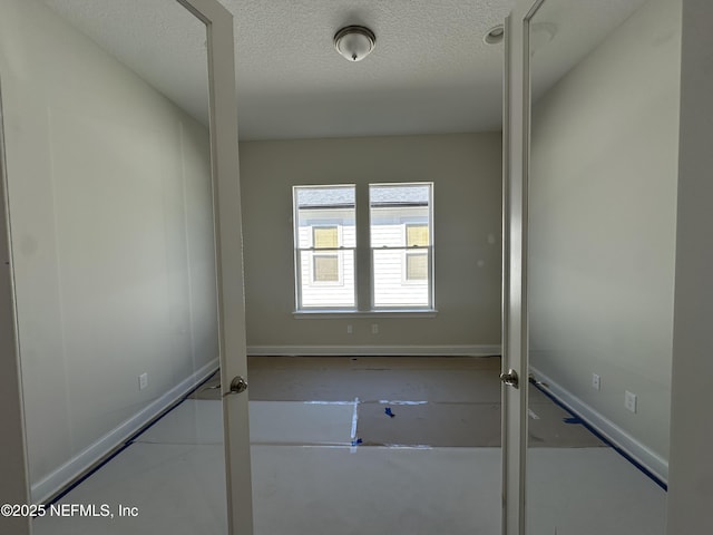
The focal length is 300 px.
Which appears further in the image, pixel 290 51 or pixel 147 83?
pixel 290 51

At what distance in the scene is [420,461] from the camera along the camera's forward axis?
1993 mm

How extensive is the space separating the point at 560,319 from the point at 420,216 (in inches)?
117

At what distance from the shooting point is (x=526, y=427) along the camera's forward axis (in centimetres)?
107

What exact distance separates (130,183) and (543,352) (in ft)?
6.47

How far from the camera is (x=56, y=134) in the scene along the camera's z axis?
1.18 metres

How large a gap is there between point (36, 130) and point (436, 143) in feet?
12.5

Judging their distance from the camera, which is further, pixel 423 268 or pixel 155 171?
pixel 423 268

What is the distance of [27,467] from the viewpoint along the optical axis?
65 centimetres

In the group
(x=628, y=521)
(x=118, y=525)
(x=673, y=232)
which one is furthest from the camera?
(x=118, y=525)

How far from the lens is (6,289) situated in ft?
1.99

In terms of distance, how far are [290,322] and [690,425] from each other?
4.07 m

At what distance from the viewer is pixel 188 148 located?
1.28 meters

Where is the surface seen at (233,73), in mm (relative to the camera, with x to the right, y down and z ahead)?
(-455, -719, 1104)

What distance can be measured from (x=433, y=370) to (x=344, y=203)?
8.05 ft

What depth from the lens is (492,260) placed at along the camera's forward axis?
158 inches

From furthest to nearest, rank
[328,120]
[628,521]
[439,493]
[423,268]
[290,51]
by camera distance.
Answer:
[423,268]
[328,120]
[290,51]
[439,493]
[628,521]

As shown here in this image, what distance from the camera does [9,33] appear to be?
0.81 m

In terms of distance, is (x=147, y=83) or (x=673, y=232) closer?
(x=673, y=232)

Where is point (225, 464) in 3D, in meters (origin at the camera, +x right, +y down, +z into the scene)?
(-0.48, 0.72, 1.09)

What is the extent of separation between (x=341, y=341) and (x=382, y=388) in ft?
3.83

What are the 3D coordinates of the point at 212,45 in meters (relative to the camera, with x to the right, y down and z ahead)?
(-0.49, -0.75, 1.01)

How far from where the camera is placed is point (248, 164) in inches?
162
